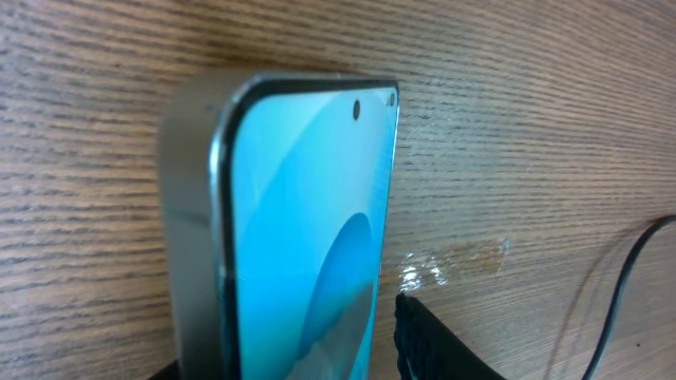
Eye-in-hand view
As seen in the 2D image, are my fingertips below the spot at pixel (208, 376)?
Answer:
no
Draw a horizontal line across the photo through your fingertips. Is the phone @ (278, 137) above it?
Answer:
yes
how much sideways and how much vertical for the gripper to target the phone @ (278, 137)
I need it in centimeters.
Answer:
left 0.8, then up 5.7
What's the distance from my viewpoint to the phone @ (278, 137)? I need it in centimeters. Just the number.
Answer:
5.1
